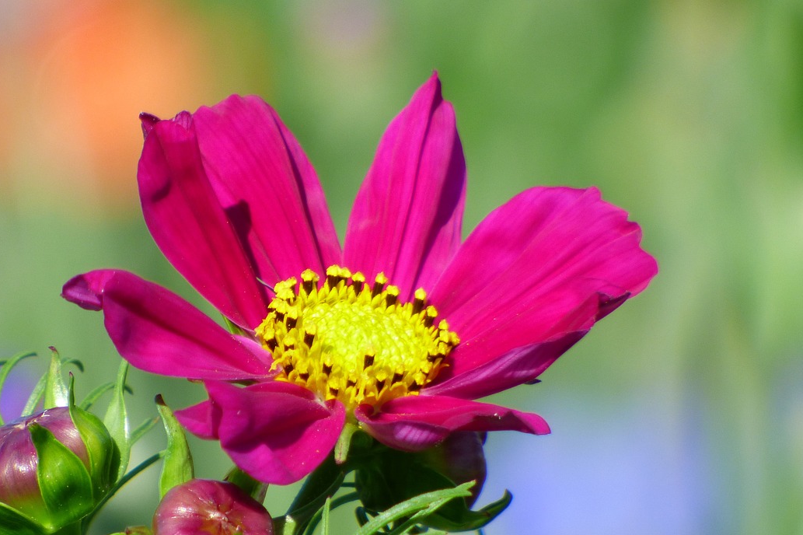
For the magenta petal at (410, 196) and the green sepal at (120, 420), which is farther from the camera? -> the magenta petal
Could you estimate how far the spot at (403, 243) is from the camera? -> about 147 mm
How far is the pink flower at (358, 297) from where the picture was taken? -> about 146 mm
